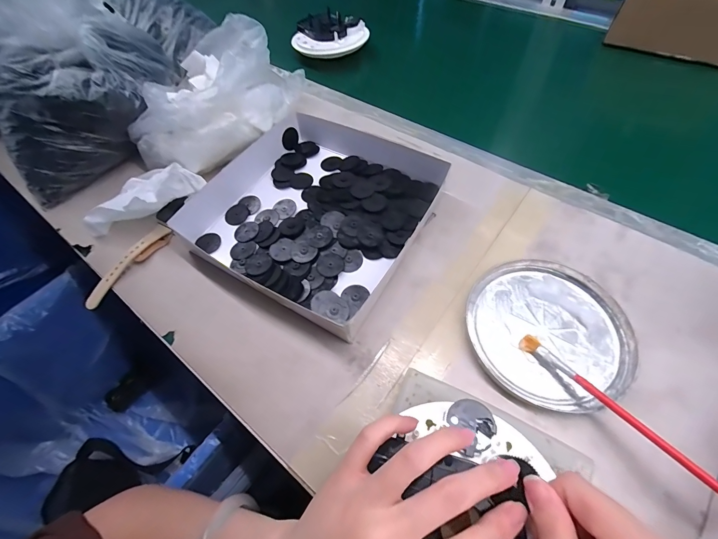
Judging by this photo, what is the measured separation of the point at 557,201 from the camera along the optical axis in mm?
343

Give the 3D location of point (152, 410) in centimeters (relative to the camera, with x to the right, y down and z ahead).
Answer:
(-44.0, 29.9, 69.0)

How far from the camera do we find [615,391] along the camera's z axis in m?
0.245

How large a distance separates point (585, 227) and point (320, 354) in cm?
28.6

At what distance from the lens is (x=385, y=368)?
0.268 meters

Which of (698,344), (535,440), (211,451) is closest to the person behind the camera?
(535,440)

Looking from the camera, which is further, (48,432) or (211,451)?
(48,432)

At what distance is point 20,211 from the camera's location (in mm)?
712

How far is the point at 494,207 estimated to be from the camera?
34.6 cm

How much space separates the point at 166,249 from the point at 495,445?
346 millimetres

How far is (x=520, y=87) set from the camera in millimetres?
739

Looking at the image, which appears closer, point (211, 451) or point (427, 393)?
point (427, 393)

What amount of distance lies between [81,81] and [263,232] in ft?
0.819

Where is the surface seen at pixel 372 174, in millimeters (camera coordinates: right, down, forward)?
(16, -108, 370)

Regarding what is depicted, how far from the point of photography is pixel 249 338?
293 millimetres

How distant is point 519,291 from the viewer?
295mm

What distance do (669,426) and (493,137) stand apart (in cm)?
78.3

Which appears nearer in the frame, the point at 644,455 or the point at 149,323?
the point at 644,455

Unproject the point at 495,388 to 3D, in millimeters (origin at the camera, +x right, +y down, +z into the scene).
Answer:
(107, 94, 255)

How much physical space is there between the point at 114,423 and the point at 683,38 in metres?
1.189

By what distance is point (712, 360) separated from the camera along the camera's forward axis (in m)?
0.255

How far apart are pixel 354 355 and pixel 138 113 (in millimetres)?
363

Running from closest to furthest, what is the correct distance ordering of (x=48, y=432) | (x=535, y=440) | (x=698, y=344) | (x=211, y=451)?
(x=535, y=440) → (x=698, y=344) → (x=211, y=451) → (x=48, y=432)
